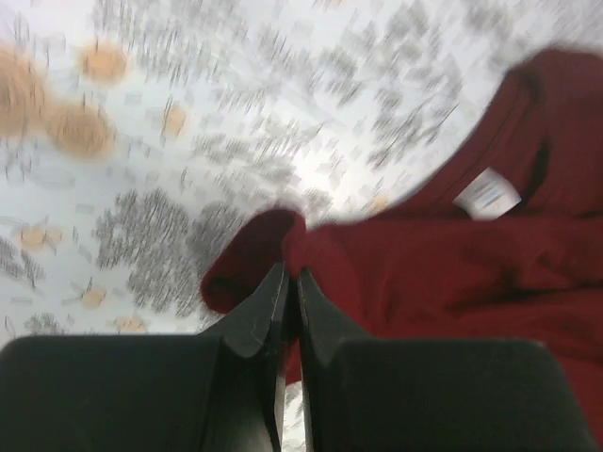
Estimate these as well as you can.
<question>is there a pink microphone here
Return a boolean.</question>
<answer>false</answer>
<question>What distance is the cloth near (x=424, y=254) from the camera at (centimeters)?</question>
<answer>24.7</answer>
